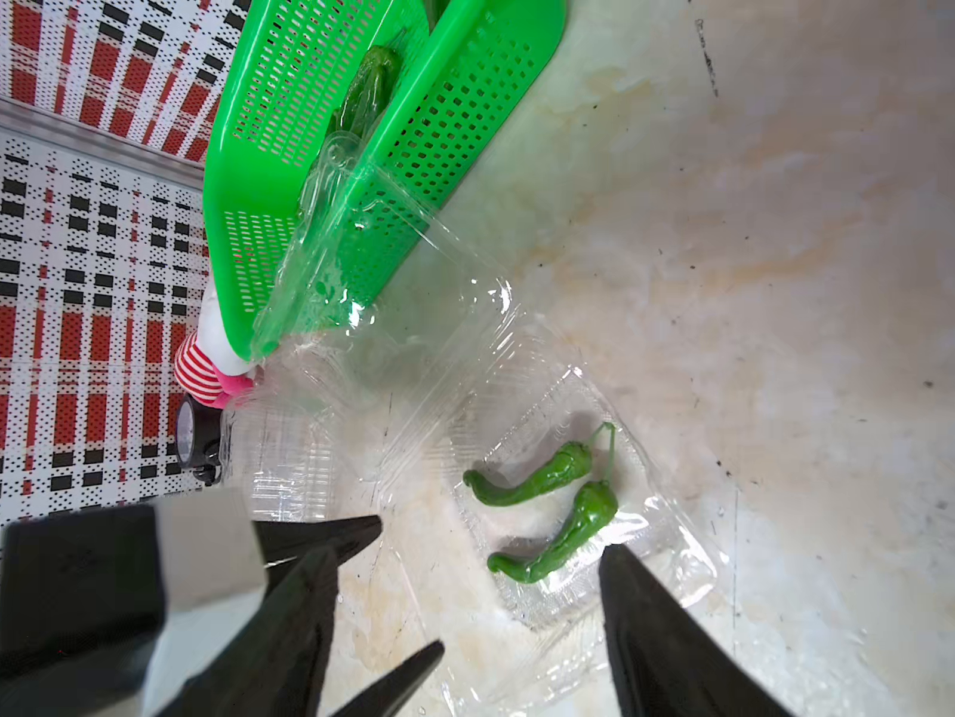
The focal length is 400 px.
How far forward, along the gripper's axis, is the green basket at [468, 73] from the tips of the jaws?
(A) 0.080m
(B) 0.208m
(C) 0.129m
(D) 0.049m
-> B
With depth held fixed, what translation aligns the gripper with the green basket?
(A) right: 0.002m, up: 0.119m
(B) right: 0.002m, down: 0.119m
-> A
